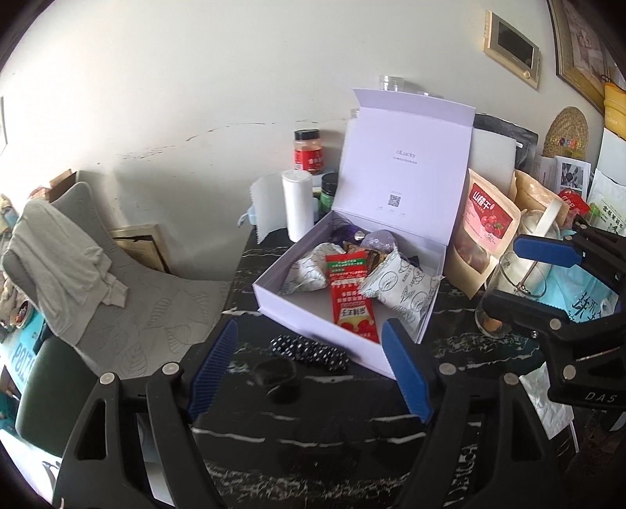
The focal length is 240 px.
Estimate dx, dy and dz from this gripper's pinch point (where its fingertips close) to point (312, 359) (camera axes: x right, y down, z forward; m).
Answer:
(0.003, 0.097, 0.149)

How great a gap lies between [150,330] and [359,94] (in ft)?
2.785

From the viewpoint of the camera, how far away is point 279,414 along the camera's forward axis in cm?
23.4

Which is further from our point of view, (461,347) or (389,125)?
(389,125)

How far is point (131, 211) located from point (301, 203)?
724 millimetres

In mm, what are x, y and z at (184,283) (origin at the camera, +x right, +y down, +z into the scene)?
(-456, 110, 788)

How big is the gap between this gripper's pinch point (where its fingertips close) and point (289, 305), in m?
0.168

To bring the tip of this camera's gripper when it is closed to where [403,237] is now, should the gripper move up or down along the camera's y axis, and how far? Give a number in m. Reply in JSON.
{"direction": "up", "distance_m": 0.063}

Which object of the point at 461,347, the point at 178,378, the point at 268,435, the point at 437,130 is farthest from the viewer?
the point at 437,130

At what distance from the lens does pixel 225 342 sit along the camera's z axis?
0.098 m

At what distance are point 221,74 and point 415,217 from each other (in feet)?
1.858

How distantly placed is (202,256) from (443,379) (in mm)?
892

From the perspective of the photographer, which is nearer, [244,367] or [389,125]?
[244,367]

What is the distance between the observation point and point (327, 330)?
27.8 cm

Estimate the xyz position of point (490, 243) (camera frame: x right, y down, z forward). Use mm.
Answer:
(267, -15, 283)

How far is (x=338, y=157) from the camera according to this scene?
0.595 meters

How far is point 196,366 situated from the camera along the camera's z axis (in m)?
0.074

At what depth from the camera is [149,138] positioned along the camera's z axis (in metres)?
0.551

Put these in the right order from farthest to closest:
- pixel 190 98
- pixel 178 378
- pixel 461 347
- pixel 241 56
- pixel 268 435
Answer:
pixel 190 98, pixel 241 56, pixel 461 347, pixel 268 435, pixel 178 378

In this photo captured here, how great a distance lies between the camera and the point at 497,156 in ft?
1.015

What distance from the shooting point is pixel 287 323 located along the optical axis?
0.330 metres

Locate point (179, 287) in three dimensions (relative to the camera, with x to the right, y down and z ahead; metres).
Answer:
(-0.470, 0.124, 0.772)

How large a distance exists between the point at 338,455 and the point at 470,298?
1.041 ft

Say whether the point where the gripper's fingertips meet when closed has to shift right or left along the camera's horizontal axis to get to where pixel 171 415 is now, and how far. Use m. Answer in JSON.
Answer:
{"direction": "left", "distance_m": 0.040}

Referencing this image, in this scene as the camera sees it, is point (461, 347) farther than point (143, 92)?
No

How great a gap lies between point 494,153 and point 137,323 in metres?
1.032

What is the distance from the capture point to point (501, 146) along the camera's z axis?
0.985ft
